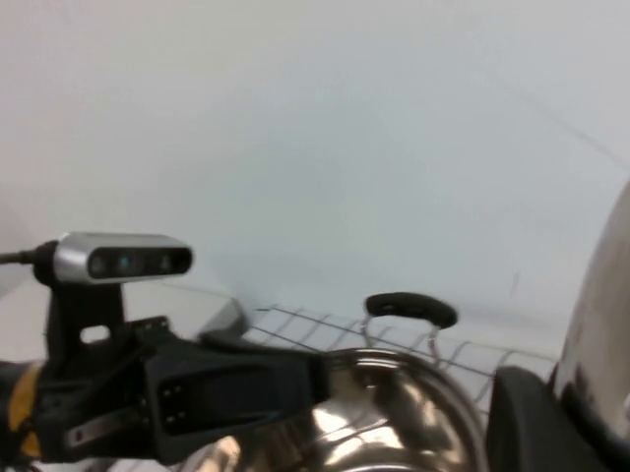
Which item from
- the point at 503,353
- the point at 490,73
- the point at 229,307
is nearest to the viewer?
the point at 490,73

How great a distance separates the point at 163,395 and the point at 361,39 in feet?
1.120

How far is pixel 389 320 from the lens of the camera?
27.05 inches

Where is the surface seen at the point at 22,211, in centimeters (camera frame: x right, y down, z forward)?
(-51.6, -6.6, 106.7)

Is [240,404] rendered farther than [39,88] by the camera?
No

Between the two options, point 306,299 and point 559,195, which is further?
point 306,299

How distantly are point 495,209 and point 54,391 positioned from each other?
14.74 inches

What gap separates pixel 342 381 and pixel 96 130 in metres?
0.489

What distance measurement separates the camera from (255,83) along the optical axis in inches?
22.05

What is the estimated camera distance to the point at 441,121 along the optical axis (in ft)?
1.570

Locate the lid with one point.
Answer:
[609, 315]

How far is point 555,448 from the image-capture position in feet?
0.277

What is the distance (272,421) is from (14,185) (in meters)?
0.948

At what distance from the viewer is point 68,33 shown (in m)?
0.668

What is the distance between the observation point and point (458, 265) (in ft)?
1.860

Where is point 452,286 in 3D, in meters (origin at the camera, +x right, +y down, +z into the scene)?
(0.137, 0.037, 0.589)

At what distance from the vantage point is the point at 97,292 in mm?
292

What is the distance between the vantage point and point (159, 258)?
307 millimetres
